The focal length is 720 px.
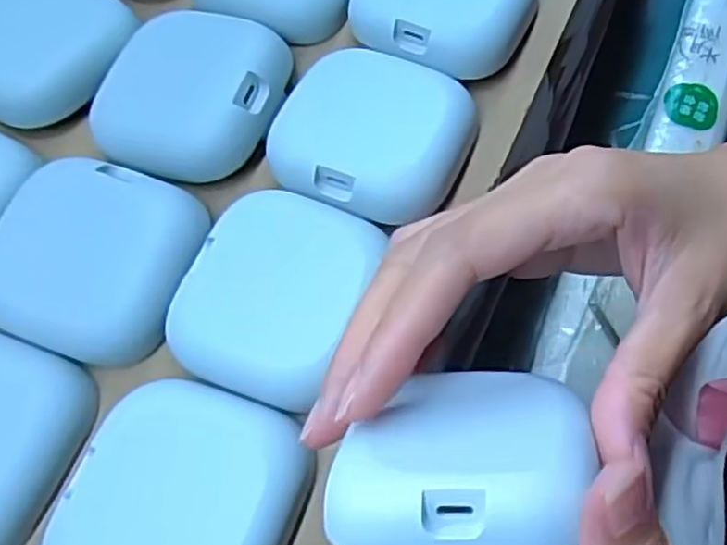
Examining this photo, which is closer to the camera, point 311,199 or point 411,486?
point 411,486

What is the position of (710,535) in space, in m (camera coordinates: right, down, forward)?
(0.221, 0.169, 0.437)

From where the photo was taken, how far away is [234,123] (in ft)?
0.900

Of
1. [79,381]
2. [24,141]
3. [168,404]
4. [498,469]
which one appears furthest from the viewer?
[24,141]

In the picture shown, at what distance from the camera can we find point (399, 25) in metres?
0.273

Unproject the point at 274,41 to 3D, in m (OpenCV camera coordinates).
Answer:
(-0.032, -0.090, 0.291)

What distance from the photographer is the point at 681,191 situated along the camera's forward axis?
194 mm

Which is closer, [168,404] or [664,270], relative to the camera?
[664,270]

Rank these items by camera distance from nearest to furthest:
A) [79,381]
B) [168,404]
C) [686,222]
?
[686,222], [168,404], [79,381]

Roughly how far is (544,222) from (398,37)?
0.407 feet

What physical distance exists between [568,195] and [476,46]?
0.108m

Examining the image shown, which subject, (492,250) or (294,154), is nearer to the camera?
(492,250)

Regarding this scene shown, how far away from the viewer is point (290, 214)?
25.4 cm

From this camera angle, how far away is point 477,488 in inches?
6.53

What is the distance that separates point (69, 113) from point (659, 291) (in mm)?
232

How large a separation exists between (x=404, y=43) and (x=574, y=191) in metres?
0.118

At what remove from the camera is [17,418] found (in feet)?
0.852

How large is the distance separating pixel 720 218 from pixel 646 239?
25mm

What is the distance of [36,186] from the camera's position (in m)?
0.274

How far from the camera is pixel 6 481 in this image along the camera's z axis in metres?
0.254

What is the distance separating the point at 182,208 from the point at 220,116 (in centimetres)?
3.6

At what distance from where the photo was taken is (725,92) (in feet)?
1.264

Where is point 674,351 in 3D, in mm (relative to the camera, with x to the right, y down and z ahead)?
(86, 22, 188)
